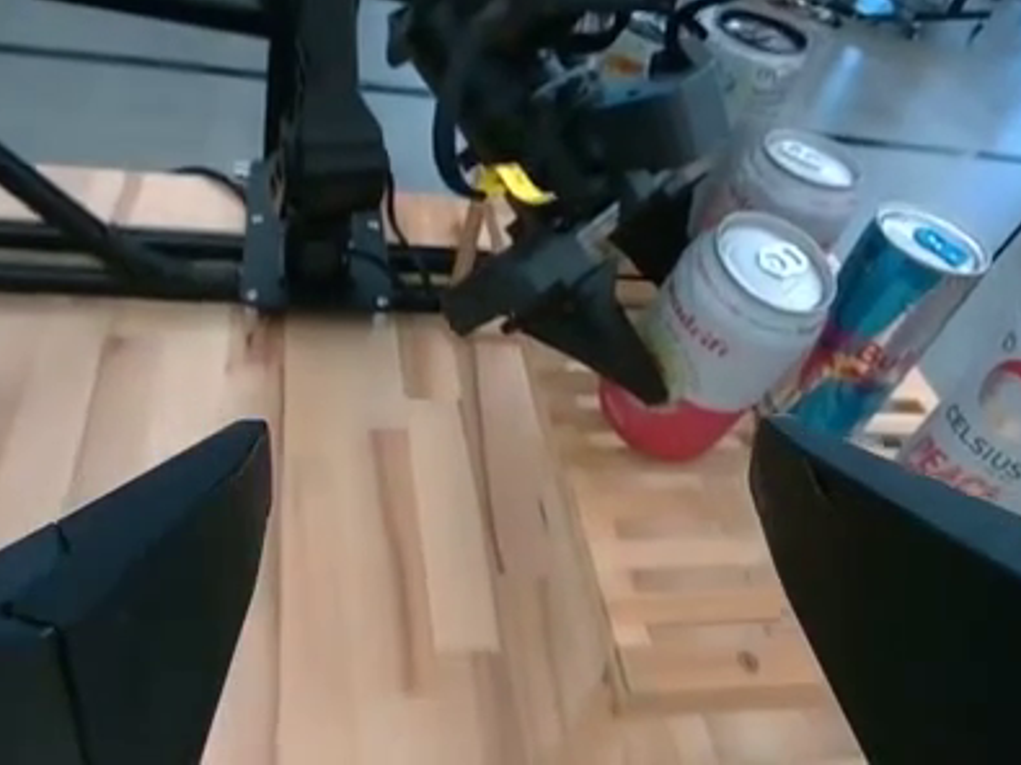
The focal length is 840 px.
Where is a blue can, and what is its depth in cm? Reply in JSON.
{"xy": [918, 262], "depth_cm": 36.2}
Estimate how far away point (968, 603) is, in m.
0.069
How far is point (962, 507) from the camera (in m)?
0.078
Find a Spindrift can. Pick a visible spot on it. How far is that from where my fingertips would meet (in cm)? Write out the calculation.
Where the fingertips would meet: pixel (523, 445), depth ≈ 10.9 cm
Spindrift can: pixel (735, 316), depth ≈ 34.2 cm
Ahead = object depth - fingertip depth = 34.2 - 10.9 = 23.3 cm
Right of the fingertips ≈ 11.0 cm
Down from the fingertips ≈ -1.3 cm
Distance = sqrt(ahead^2 + right^2 + down^2) = sqrt(23.3^2 + 11.0^2 + (-1.3)^2) = 25.8 cm
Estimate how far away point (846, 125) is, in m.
3.288
